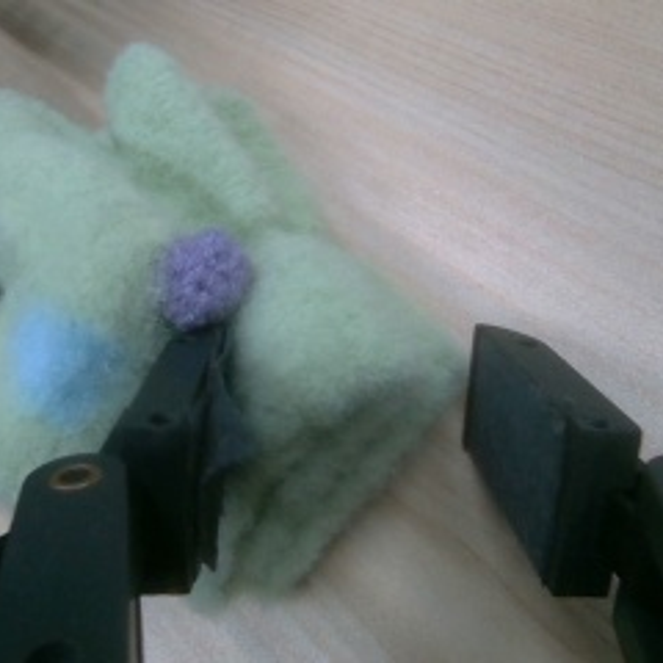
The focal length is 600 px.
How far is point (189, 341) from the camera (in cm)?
8.7
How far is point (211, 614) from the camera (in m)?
0.115
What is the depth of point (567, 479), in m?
0.067
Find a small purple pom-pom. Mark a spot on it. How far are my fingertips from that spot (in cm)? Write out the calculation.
Where the fingertips would meet: at (342, 366), depth ≈ 11.2 cm
Small purple pom-pom: at (208, 272), depth ≈ 8.8 cm
Forward = object depth − fingertip depth = 8.8 − 11.2 = -2.4 cm
Right of the fingertips ≈ -2.1 cm
Down from the fingertips ≈ -1.5 cm
Straight-line distance = √(forward² + right² + down²) = √((-2.4)² + (-2.1)² + (-1.5)²) = 3.5 cm
